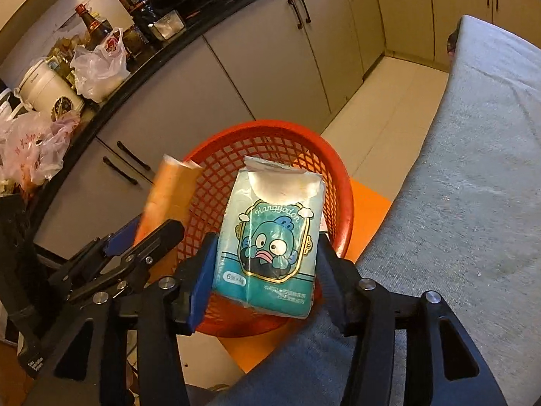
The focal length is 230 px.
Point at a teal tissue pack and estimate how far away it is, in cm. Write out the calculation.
Pixel: (272, 231)
Edges: (220, 231), (317, 243)
Size in pixels = √((317 - 220)² + (243 - 231)²) = 98 px
True size ≈ 4.9 cm
Depth = focal length × true size / size in pixels = 230 × 4.9 / 98 = 11.5 cm
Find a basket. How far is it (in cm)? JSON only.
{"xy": [336, 182], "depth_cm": 16.8}
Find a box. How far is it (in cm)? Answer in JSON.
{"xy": [172, 189], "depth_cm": 16.3}
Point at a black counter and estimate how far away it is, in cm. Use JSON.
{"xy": [185, 35], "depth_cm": 50.0}
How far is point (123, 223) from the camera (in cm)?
61.4
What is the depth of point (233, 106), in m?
0.72
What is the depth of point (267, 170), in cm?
12.9
